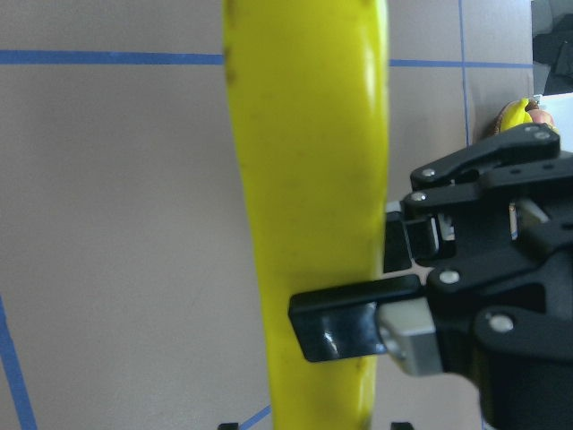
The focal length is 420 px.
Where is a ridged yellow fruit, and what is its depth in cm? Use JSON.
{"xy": [307, 60], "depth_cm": 10.3}
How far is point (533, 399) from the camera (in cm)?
8.4
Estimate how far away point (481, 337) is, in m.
0.087
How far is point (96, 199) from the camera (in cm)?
34.8
